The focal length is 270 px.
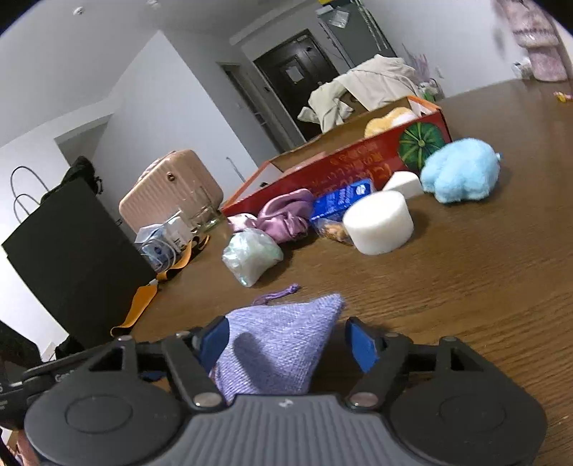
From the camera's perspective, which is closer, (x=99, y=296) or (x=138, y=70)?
(x=99, y=296)

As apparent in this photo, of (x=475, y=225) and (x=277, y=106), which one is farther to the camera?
(x=277, y=106)

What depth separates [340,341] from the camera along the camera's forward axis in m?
0.172

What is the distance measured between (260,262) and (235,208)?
126 millimetres

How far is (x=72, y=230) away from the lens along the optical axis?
426 millimetres

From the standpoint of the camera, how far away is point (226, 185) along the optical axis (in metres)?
3.108

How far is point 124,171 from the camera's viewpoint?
3230mm

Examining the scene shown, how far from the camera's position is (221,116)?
2.593m

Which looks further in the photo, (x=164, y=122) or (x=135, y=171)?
(x=135, y=171)

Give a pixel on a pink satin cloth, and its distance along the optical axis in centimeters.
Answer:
(287, 215), 31.2 centimeters

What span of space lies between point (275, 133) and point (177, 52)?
6.729 feet

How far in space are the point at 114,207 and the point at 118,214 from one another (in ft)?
0.455

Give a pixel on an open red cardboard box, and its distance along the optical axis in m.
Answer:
(340, 169), 0.299 m

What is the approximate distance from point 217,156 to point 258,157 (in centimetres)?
49.0

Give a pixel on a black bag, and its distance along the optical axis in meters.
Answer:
(72, 258), 0.417 meters

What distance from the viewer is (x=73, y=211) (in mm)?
430

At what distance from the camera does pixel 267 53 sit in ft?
12.223

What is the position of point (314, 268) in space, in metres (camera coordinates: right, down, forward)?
(0.027, 0.010, 0.263)

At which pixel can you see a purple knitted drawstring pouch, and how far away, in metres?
[279, 341], 0.140 metres

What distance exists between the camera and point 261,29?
3.409m

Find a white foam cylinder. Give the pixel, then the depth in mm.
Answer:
[380, 226], 207 mm

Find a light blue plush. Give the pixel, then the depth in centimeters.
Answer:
(458, 172), 19.2 centimeters

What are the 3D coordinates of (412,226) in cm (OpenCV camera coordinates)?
(10.7, -2.8, 21.3)
